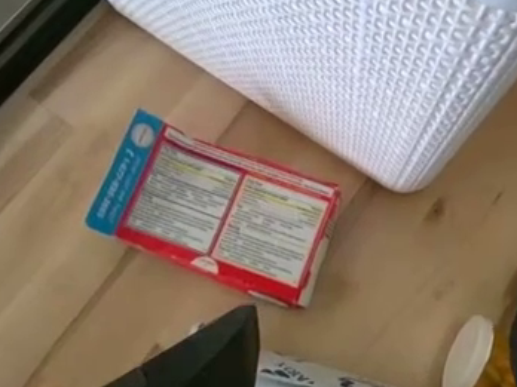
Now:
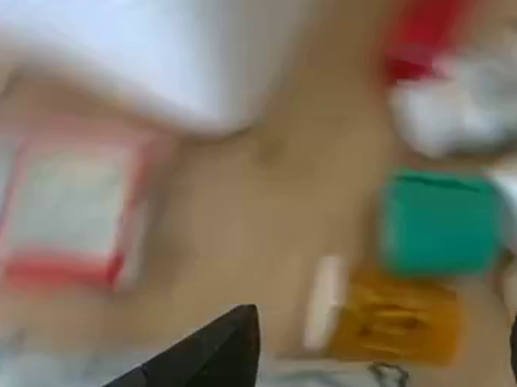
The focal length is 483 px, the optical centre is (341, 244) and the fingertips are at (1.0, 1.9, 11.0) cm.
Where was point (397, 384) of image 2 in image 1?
out of view
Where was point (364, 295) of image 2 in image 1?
[498, 357]
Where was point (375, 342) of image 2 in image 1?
out of view
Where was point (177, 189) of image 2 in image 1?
[352, 232]
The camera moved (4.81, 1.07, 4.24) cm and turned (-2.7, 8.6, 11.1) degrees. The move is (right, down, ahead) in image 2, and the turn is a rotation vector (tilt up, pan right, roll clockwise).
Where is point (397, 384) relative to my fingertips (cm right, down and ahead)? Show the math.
In image 1: out of view, so can't triangulate
Depth by eye ≈ 23.9 cm
Right of the camera = (x - centre x) * depth / focal length = (397 - 341) * 23.9 / 483 = 2.8 cm
Down from the camera = (y - centre y) * depth / focal length = (384 - 244) * 23.9 / 483 = 6.9 cm
Offset = (right, down, depth) - fingertips = (2.8, 6.9, 23.9) - (1.0, 1.9, 11.0) = (1.8, 5.0, 12.9) cm
Would the fingertips close on that exact spot? no
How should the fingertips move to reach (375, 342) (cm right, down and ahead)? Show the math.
In image 1: out of view, so can't triangulate
Depth by eye ≈ 24.9 cm
Right of the camera = (x - centre x) * depth / focal length = (375 - 341) * 24.9 / 483 = 1.8 cm
Down from the camera = (y - centre y) * depth / focal length = (342 - 244) * 24.9 / 483 = 5.1 cm
Offset = (right, down, depth) - fingertips = (1.8, 5.1, 24.9) - (1.0, 1.9, 11.0) = (0.8, 3.2, 13.9) cm
Would the fingertips close on that exact spot? no
